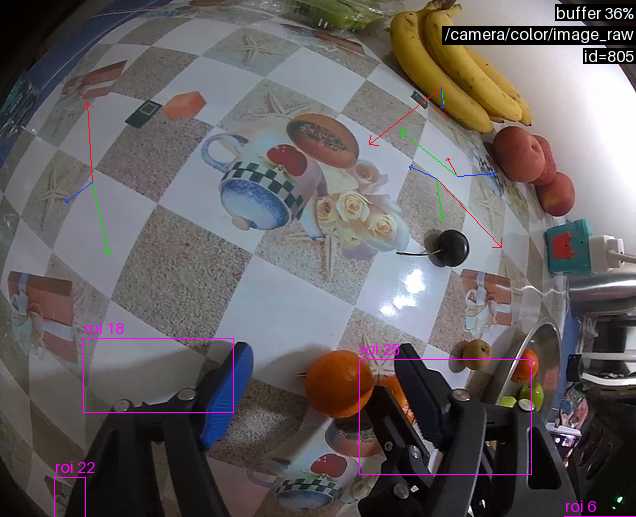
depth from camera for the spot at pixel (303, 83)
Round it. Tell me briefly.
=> I'd say 0.14 metres.
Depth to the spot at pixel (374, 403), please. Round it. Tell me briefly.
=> Somewhere near 0.12 metres.
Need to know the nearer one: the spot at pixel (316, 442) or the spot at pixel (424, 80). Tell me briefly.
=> The spot at pixel (316, 442) is closest.
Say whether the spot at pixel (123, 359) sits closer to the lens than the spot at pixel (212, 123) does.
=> Yes
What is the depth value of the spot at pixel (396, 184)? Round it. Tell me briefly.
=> Maybe 0.16 metres.
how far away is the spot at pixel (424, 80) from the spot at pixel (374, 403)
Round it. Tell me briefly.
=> Best guess: 0.29 metres.
